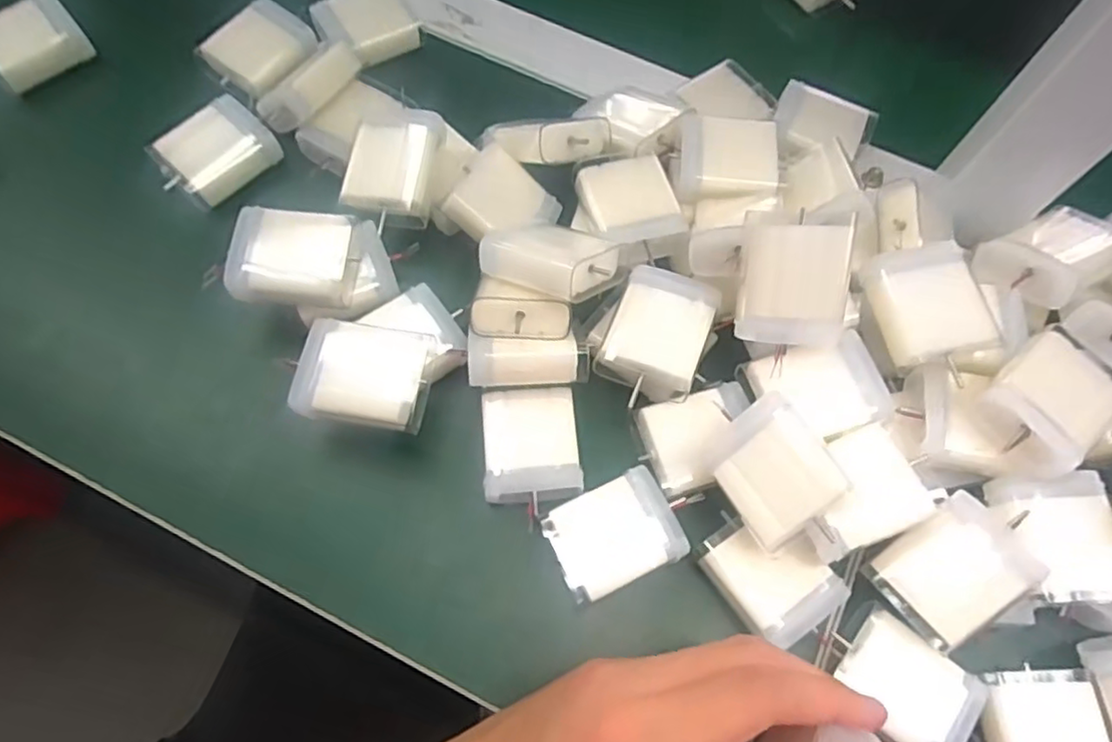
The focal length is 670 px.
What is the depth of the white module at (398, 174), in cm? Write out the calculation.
Edges: (400, 110), (382, 220)
True size ≈ 5.3 cm
Size in pixels = sqrt((400 - 382)^2 + (220 - 110)^2) = 111 px
Depth = focal length * true size / size in pixels = 670 * 5.3 / 111 = 32.0 cm
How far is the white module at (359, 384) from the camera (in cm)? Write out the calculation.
Edges: (296, 365), (429, 388)
True size ≈ 5.6 cm
Size in pixels = sqrt((429 - 296)^2 + (388 - 365)^2) = 135 px
Depth = focal length * true size / size in pixels = 670 * 5.6 / 135 = 27.8 cm
